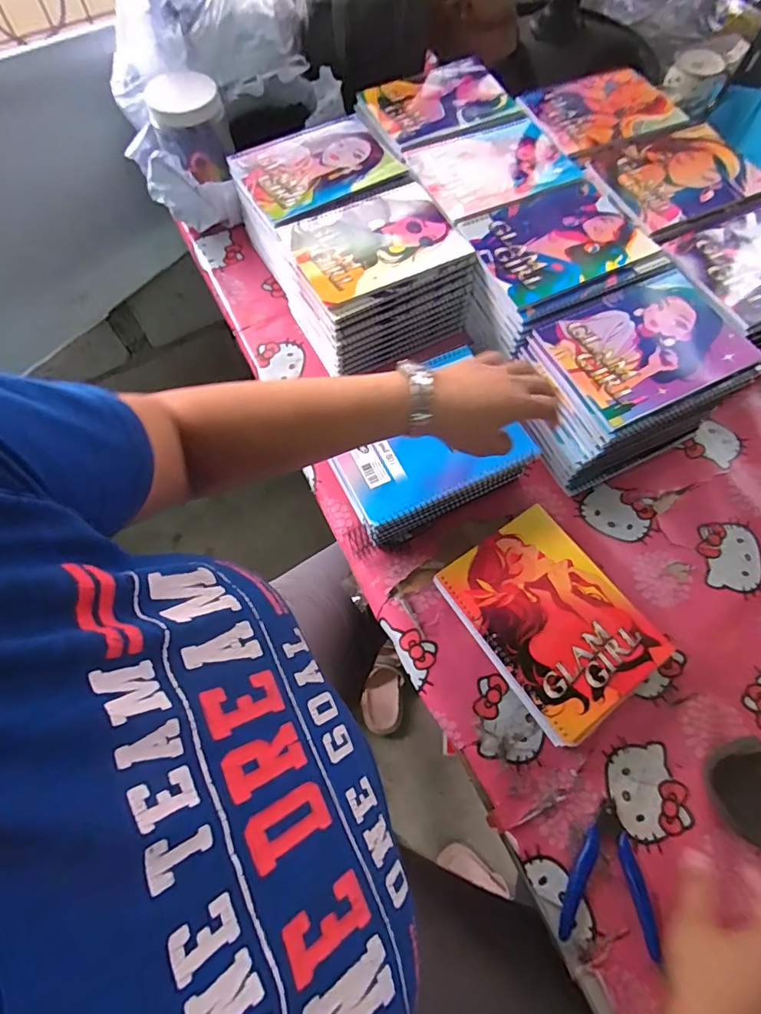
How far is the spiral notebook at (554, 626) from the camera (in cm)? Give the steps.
Edge pixels: (474, 547), (621, 703)
Physical span across the view: about 22.6 cm
Apparent span = sqrt((621 - 474)^2 + (703 - 547)^2) = 214 px
Focal length: about 500 px
Distance from the camera = focal length * physical span / apparent span = 500 * 22.6 / 214 = 52.8 cm
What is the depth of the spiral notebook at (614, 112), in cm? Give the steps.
Edge pixels: (521, 98), (687, 122)
Physical span across the view: about 24.4 cm
Apparent span = sqrt((687 - 521)^2 + (122 - 98)^2) = 168 px
Distance from the camera = focal length * physical span / apparent span = 500 * 24.4 / 168 = 72.6 cm
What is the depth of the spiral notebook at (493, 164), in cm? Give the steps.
Edge pixels: (405, 154), (582, 174)
Physical span across the view: about 24.3 cm
Apparent span = sqrt((582 - 405)^2 + (174 - 154)^2) = 178 px
Distance from the camera = focal length * physical span / apparent span = 500 * 24.3 / 178 = 68.3 cm
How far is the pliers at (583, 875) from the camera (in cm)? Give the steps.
Edge pixels: (606, 800), (659, 966)
Physical span across the view: about 15.7 cm
Apparent span = sqrt((659 - 606)^2 + (966 - 800)^2) = 174 px
Distance from the camera = focal length * physical span / apparent span = 500 * 15.7 / 174 = 45.1 cm
